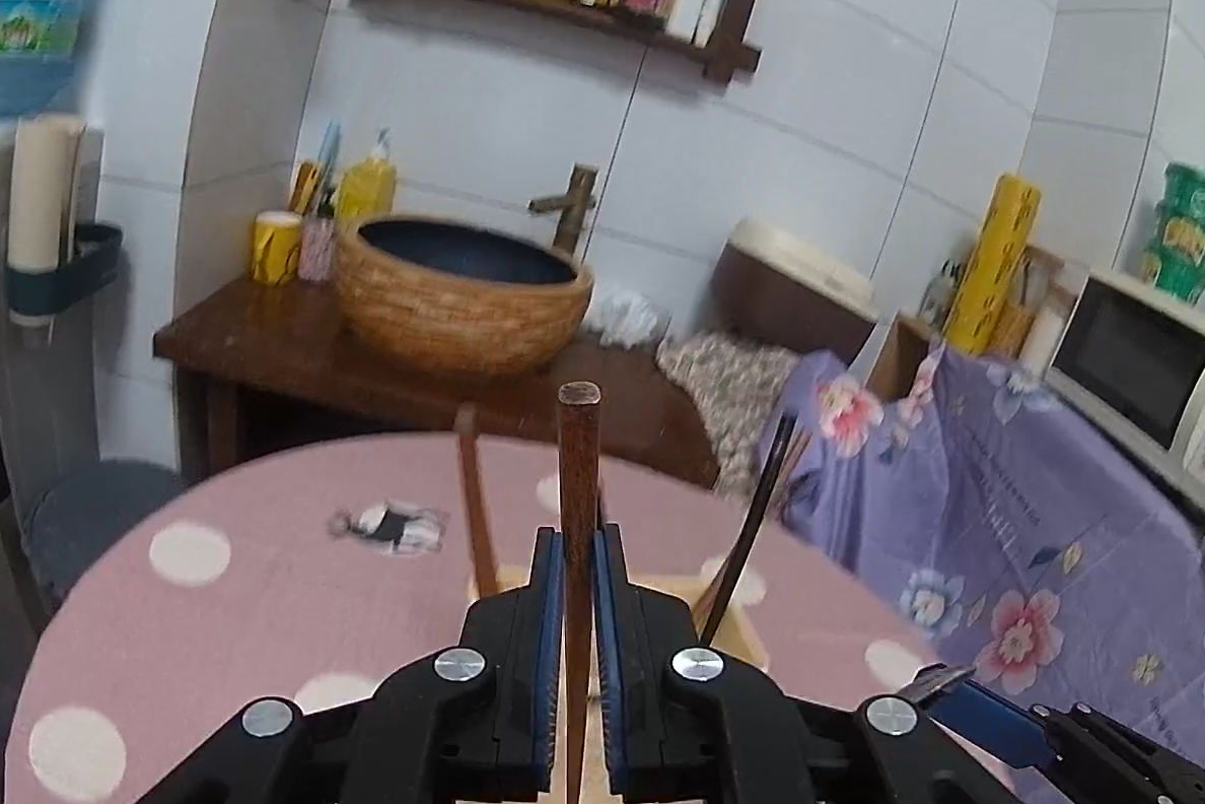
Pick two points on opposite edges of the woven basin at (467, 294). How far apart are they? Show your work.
Actual size ≈ 34.1 cm
Opposite edges: (333, 273), (577, 327)
Apparent size = √((577 - 333)² + (327 - 273)²) = 250 px
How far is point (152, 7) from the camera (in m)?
0.567
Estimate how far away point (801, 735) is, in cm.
6.3
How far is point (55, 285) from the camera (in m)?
0.522
